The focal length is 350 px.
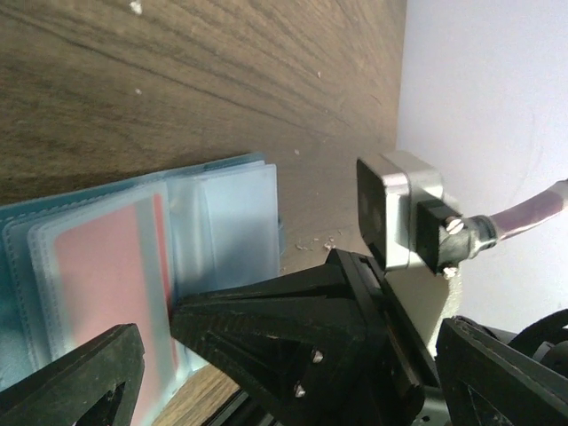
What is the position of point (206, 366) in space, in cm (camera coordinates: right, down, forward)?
(-4.5, 8.3, 19.1)

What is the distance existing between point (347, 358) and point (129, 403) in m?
0.080

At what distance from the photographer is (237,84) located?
0.192 m

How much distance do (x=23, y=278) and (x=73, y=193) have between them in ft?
0.113

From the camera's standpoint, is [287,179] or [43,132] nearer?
[43,132]

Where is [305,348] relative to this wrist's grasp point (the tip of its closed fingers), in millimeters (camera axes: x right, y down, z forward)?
(7, 22, 54)

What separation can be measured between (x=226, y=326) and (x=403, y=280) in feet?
0.276

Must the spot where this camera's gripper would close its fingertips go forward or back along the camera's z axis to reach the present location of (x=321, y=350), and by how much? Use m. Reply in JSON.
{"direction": "forward", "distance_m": 0.043}

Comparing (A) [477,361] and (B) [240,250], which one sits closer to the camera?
(A) [477,361]

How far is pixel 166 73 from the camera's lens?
14.5 cm

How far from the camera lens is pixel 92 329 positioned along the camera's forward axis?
10.7 cm

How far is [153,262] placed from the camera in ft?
0.447

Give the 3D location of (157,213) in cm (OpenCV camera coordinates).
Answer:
(-5.1, -0.1, 13.7)

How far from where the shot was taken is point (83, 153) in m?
0.116

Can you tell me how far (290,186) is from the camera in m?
0.267

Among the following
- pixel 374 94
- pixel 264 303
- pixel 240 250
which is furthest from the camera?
pixel 374 94

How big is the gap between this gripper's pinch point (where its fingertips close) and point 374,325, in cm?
5.6

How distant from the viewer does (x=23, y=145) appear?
3.91 inches

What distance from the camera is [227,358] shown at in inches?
5.98

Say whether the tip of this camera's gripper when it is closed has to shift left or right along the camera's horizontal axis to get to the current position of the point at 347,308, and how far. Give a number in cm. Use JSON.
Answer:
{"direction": "right", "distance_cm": 2.5}

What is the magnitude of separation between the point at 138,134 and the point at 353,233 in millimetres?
358

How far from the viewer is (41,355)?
0.096 meters

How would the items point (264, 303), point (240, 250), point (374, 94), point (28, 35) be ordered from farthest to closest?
1. point (374, 94)
2. point (240, 250)
3. point (264, 303)
4. point (28, 35)

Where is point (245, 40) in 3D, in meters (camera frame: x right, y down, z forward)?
(-0.024, -0.099, 0.195)

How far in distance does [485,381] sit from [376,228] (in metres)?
0.079

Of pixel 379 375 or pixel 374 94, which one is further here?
pixel 374 94

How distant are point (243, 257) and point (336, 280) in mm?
50
